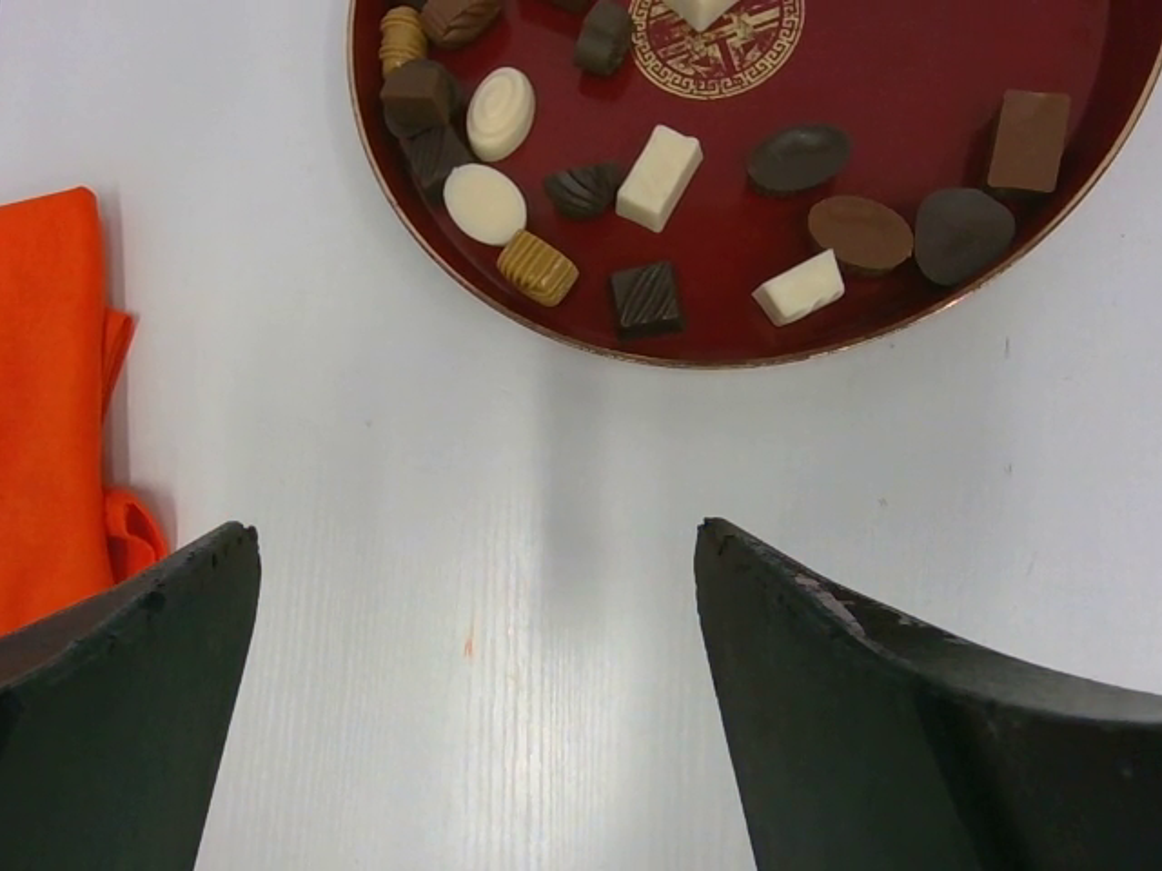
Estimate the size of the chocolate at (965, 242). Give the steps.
Actual size ≈ 3.3 cm
Edge pixels: (965, 189), (965, 282)
Size in the image = 282 - 189 = 93 px
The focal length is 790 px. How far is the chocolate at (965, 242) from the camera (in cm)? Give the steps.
Depth = focal length · actual size / size in the image = 790 · 3.3 / 93 = 28.0 cm
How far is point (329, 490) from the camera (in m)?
0.34
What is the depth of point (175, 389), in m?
0.36
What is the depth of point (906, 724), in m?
0.07
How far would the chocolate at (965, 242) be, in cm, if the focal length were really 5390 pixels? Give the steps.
Depth = focal length · actual size / size in the image = 5390 · 3.3 / 93 = 191.3 cm
